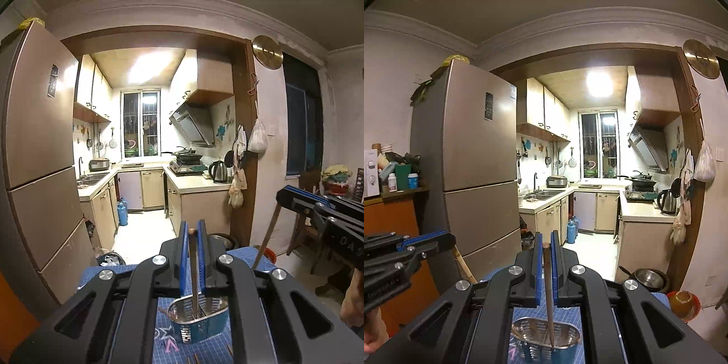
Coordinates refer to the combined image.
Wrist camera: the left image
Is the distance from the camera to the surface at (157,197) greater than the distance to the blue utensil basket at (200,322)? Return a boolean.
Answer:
True
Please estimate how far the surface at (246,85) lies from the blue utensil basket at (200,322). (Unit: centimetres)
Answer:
It comes to 150.6cm.
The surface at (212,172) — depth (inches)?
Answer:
Its depth is about 67.1in.
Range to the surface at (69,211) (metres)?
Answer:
0.811m or so.
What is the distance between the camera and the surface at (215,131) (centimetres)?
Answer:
Its depth is about 199.3cm.
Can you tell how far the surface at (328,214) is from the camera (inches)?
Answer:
It's roughly 3.6in from the lens.
